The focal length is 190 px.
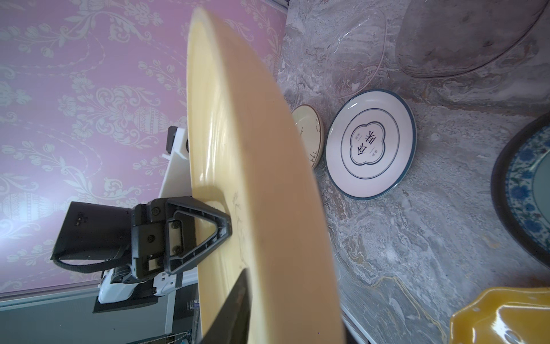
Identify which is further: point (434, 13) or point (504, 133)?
point (434, 13)

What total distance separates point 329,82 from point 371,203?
0.915 ft

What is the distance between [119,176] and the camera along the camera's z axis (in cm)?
62.0

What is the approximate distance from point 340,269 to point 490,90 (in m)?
0.34

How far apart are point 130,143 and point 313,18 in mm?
654

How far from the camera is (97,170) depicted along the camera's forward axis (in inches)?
23.33

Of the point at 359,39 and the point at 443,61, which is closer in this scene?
the point at 443,61

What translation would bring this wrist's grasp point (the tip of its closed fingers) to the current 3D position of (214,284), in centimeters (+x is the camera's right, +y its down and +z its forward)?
(-5.8, 5.4, 9.0)

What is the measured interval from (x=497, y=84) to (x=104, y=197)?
90.6 centimetres

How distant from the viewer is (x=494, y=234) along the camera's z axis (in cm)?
20.8

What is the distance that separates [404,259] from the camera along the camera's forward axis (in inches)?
11.14

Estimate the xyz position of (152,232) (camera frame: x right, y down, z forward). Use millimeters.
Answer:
(-120, 58, 185)

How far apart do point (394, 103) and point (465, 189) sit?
14.3cm

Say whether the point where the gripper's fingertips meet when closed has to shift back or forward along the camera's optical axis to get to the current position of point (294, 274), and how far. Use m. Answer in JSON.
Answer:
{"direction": "back", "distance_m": 0.044}

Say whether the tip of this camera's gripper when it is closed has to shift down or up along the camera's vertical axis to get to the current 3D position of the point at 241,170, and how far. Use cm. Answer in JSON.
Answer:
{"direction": "up", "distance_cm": 5.0}

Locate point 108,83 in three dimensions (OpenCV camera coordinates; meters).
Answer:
(-0.491, -0.229, 0.561)

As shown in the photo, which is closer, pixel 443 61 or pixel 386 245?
pixel 443 61

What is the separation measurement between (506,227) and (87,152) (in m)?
0.88

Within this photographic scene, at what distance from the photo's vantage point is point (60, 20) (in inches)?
19.53

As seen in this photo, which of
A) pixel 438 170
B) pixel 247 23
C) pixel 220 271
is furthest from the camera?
pixel 247 23

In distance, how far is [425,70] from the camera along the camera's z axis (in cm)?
27.8

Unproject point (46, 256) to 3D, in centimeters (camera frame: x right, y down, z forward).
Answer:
(-69.3, 25.1, 58.2)

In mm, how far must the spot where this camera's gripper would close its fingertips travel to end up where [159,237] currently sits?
148

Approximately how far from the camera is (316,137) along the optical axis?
47.2 cm

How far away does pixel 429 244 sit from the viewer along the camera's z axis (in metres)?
0.26

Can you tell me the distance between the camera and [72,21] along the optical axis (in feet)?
1.66

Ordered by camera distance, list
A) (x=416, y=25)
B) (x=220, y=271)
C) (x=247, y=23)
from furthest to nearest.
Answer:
1. (x=247, y=23)
2. (x=416, y=25)
3. (x=220, y=271)
